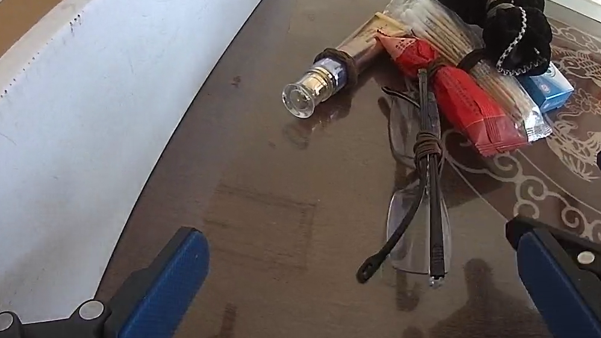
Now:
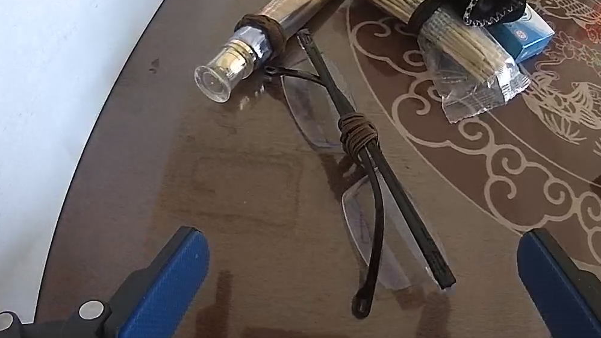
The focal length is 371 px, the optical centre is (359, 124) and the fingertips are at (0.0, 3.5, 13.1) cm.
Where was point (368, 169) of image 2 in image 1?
[423, 172]
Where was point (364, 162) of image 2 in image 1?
[422, 167]
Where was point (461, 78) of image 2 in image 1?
[496, 119]
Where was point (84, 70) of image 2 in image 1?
[179, 72]
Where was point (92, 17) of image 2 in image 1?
[194, 29]
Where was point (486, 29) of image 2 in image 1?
[515, 79]
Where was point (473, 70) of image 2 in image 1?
[505, 113]
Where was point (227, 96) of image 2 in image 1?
[310, 112]
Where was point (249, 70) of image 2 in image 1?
[328, 95]
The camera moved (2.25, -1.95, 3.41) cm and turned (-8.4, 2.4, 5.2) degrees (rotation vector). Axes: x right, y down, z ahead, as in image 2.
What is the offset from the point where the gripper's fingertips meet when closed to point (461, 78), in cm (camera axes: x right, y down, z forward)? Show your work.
In image 1: (496, 119)
Lens distortion: small
With the camera's turn undone = (496, 119) rotated by (8.4, -2.4, -5.2) degrees = (477, 53)
Parallax in y = 53 − 78 = -25 px
Pixels from centre = 53 − 124 = -71 px
Depth = (focal length × move down − pixels from centre × move ahead) / parallax = (371 × (-1.95) − (-71) × 3.41) / (-25) = (-723.45 − (-242.11)) / (-25) = -481.34 / (-25) = 19.3 cm
Right of the camera ≈ 5.5 cm
Down from the camera ≈ -2.4 cm
From the fingertips = (right, down, depth) − fingertips = (5.5, -2.4, 19.3) − (0.0, 3.5, 13.1) = (5.5, -5.9, 6.2) cm
Would closing now pinch that exact spot? no
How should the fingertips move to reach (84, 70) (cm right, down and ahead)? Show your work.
In image 1: (179, 72)
Lens distortion: too large to triangulate
Depth ≈ 13.7 cm
Right of the camera ≈ -12.8 cm
Down from the camera ≈ -2.5 cm
From the fingertips = (right, down, depth) − fingertips = (-12.8, -2.5, 13.7) − (0.0, 3.5, 13.1) = (-12.8, -6.0, 0.6) cm
Would closing now pinch that exact spot? no
